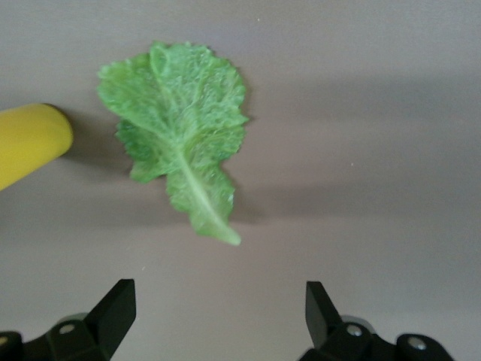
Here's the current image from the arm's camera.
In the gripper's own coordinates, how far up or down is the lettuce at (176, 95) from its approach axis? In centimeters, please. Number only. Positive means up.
11.8

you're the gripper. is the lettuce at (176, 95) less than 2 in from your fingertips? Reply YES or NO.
NO

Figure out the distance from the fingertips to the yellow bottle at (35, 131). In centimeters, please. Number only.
17.7

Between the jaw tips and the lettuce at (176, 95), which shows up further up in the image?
the lettuce at (176, 95)

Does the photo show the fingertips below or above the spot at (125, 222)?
below

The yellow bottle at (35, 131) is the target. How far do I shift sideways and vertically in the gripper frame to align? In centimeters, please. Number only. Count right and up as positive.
-14.0, 9.1

